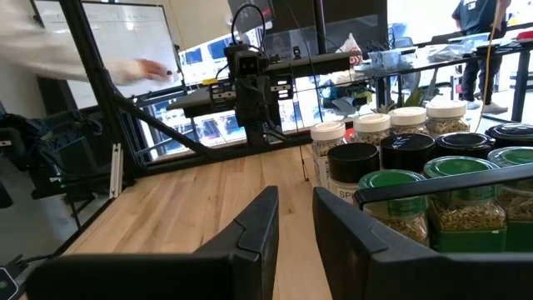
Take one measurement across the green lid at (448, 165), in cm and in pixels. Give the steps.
True span ~ 4.3 cm
Edges: (424, 169), (487, 161)
Apparent span = sqrt((487 - 424)**2 + (169 - 161)**2) = 64 px
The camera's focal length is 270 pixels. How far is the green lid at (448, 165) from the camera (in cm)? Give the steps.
Depth = focal length * true span / apparent span = 270 * 4.3 / 64 = 18.1 cm
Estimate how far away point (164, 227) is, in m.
0.481
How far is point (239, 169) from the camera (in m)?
0.684
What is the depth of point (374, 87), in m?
2.857
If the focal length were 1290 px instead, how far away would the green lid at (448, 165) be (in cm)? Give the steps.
Depth = focal length * true span / apparent span = 1290 * 4.3 / 64 = 86.7 cm
